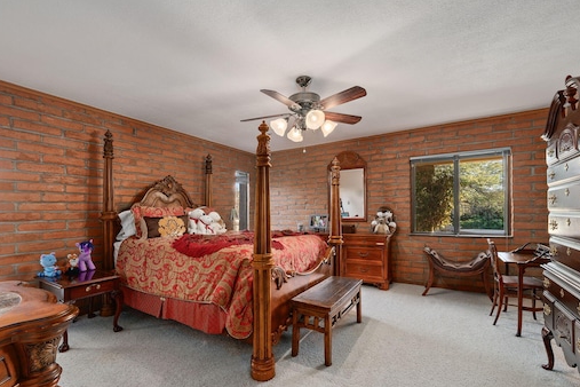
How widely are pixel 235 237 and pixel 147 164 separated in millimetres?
1878

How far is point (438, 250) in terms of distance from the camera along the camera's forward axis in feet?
15.1

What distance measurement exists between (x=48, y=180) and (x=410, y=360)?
4035mm

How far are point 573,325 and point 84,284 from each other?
3741mm

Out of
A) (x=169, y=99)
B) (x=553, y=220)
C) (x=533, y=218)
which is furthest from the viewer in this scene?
(x=533, y=218)

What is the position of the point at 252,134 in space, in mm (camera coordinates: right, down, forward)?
(-659, -996, 4779)

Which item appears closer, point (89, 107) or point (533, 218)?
point (89, 107)

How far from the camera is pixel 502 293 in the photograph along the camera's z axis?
328 cm

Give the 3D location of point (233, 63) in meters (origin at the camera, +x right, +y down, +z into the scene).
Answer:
(-0.50, -1.13, 2.46)

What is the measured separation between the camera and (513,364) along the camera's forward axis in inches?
94.3

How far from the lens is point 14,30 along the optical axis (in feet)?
6.33

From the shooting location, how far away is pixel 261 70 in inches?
101

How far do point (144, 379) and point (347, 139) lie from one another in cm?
458

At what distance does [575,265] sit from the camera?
176 centimetres

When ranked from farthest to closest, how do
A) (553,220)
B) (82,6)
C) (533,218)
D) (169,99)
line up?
(533,218)
(169,99)
(553,220)
(82,6)

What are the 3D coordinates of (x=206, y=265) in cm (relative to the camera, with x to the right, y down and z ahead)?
(-76, 64, 252)

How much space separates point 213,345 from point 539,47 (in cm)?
374

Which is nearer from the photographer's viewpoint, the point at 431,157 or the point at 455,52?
the point at 455,52

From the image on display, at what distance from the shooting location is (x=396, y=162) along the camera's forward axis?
4.95m

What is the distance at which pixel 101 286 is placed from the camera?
9.14 feet

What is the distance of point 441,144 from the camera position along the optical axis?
463 cm

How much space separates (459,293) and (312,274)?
2.58m

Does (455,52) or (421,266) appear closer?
(455,52)
